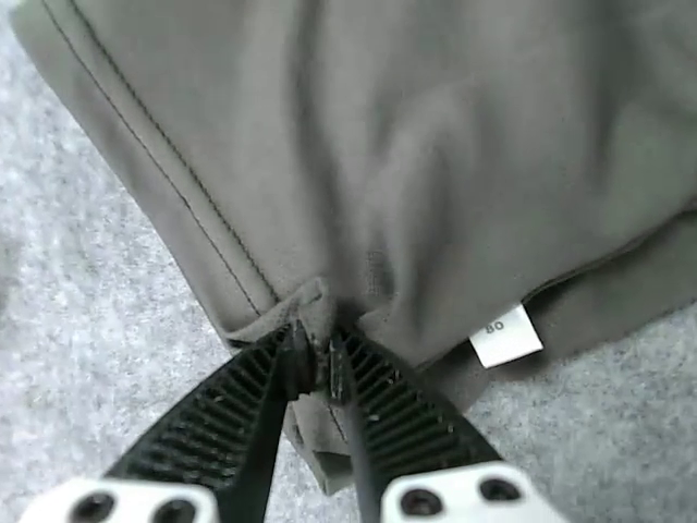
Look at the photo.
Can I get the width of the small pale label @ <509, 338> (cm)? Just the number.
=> 1.1
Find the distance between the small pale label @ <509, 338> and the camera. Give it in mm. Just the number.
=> 130
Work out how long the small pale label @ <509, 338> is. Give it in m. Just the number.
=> 0.016
